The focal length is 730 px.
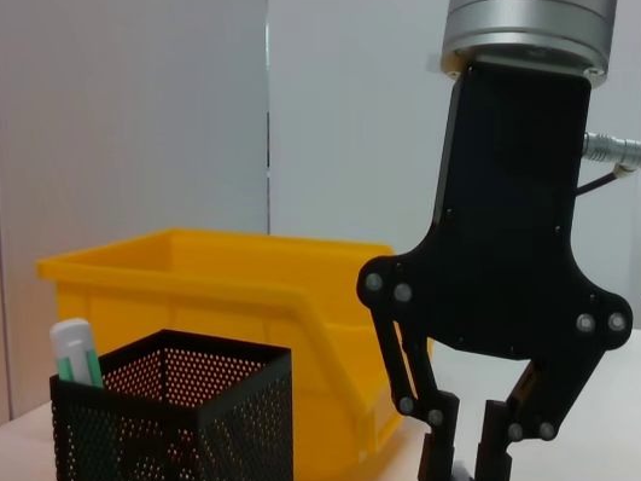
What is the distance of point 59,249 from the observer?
1.809ft

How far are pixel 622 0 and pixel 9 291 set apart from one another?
621mm

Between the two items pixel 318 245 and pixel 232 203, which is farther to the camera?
pixel 232 203

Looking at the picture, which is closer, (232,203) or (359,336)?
(359,336)

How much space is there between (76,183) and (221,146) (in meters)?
0.223

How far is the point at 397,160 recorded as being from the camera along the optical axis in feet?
2.701

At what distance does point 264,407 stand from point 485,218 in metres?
0.136

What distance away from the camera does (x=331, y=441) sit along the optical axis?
0.404 m

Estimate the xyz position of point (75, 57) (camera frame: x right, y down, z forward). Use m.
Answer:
(-0.182, -0.136, 0.553)

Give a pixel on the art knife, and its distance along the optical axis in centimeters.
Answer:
(75,354), 29.0 centimeters

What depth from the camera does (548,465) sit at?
1.491 feet

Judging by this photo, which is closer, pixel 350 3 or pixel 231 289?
pixel 231 289

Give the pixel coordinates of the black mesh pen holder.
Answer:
[170, 430]

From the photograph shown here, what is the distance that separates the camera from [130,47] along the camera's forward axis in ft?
2.015

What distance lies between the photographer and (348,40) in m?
0.814

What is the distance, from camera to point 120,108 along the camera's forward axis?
1.987 ft

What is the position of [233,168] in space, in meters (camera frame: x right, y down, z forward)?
(-0.093, -0.077, 0.790)

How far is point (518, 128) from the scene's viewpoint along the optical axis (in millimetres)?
217

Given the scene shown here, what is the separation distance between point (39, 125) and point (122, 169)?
0.098 meters
